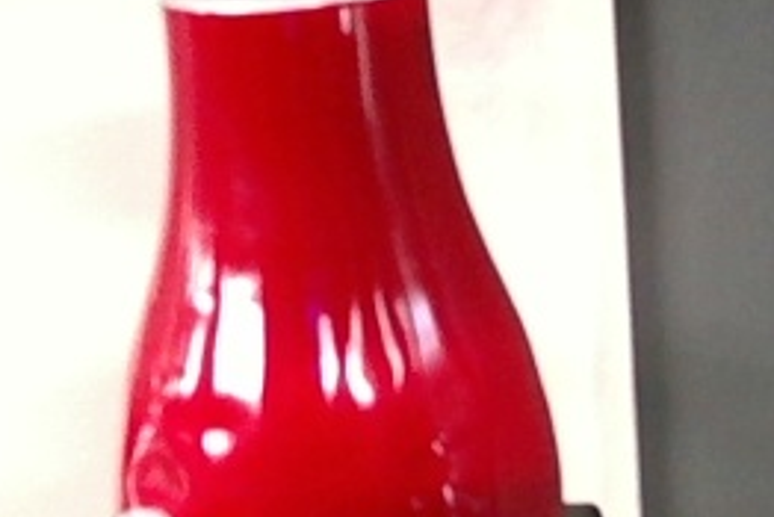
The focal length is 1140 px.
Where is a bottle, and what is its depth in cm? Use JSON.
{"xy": [341, 491], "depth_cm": 10.4}
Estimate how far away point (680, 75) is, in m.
0.278
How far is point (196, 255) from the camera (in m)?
0.107
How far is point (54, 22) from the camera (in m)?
0.314
